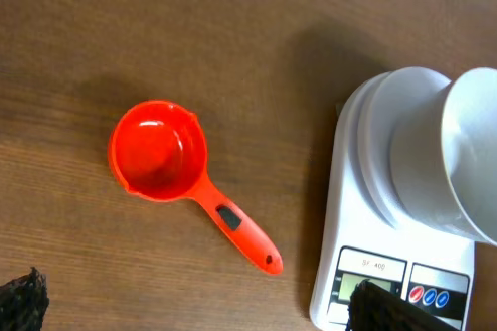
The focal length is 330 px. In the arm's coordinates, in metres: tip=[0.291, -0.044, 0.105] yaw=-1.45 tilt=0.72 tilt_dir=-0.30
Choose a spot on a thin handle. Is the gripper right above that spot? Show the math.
Thin handle: at (249, 237)
Where the gripper would land: (137, 268)
Gap right in the image ≈ 0.070 m
Gap up in the image ≈ 0.020 m
Image right, in the arm's axes = (cos(yaw), sin(yaw)) = (cos(-1.45), sin(-1.45)) = (0.121, -0.993)
Image up, in the arm's axes = (-sin(yaw), cos(yaw)) = (0.993, 0.121)
Move = gap right × image right + gap up × image up = 0.070 × (0.121, -0.993) + 0.020 × (0.993, 0.121) = (0.028, -0.067) m
Goal = tip + move = (0.291, -0.044) + (0.028, -0.067) = (0.319, -0.111) m
Distance to move = √(0.028² + (-0.067)²) = 0.073 m
Lined up (within 0.02 m)? 0.073 ≥ 0.02, so no
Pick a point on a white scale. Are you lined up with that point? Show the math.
White scale: at (382, 250)
Where the gripper would land: (137, 268)
Gap right in the image ≈ 0.183 m
Gap up in the image ≈ 0.011 m
Image right, in the arm's axes = (cos(yaw), sin(yaw)) = (cos(-1.45), sin(-1.45)) = (0.121, -0.993)
Image up, in the arm's axes = (-sin(yaw), cos(yaw)) = (0.993, 0.121)
Move = gap right × image right + gap up × image up = 0.183 × (0.121, -0.993) + 0.011 × (0.993, 0.121) = (0.033, -0.180) m
Goal = tip + move = (0.291, -0.044) + (0.033, -0.180) = (0.324, -0.224) m
Distance to move = √(0.033² + (-0.180)²) = 0.183 m
Lined up (within 0.02 m)? 0.183 ≥ 0.02, so no
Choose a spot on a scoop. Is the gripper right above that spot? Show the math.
Scoop: at (157, 151)
Where the gripper would land: (137, 268)
Gap right in the image ≈ 0.009 m
Gap up in the image ≈ 0.074 m
Image right, in the arm's axes = (cos(yaw), sin(yaw)) = (cos(-1.45), sin(-1.45)) = (0.121, -0.993)
Image up, in the arm's axes = (-sin(yaw), cos(yaw)) = (0.993, 0.121)
Move = gap right × image right + gap up × image up = 0.009 × (0.121, -0.993) + 0.074 × (0.993, 0.121) = (0.075, 0.000) m
Goal = tip + move = (0.291, -0.044) + (0.075, 0.000) = (0.366, -0.044) m
Distance to move = √(0.075² + 0.000²) = 0.075 m
Lined up (within 0.02 m)? 0.075 ≥ 0.02, so no
